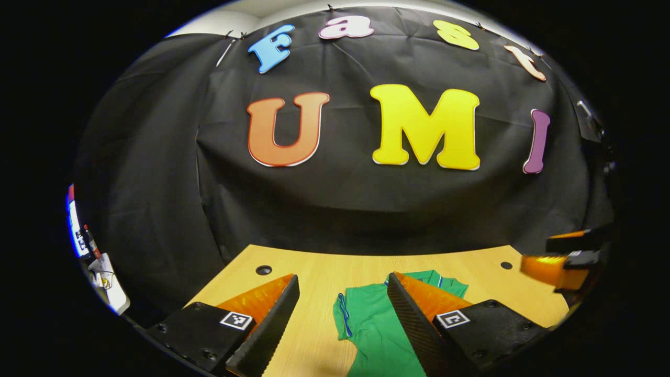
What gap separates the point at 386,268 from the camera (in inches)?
16.69

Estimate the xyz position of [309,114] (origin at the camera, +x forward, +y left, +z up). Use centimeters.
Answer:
(45.9, 7.3, 26.5)

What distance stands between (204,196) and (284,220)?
368 millimetres

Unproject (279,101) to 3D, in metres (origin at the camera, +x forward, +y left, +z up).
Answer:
(0.462, 0.178, 0.335)

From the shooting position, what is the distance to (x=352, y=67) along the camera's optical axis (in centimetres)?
40.9

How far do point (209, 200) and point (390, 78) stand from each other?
2.738 ft

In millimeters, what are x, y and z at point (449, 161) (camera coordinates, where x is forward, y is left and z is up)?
(425, -360, 104)

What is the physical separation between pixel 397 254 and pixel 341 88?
67.2 cm

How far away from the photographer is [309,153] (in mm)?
488

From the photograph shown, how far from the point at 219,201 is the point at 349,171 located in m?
0.508

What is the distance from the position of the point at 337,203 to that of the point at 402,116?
36.7 cm

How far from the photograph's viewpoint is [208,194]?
53.6cm

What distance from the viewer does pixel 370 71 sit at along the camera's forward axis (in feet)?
1.318

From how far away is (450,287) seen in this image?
28.6 cm

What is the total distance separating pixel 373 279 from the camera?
38.1cm

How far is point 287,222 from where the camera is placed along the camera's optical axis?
55.4 centimetres

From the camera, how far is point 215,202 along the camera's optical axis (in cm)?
54.7

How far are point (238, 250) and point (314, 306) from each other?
0.494 metres
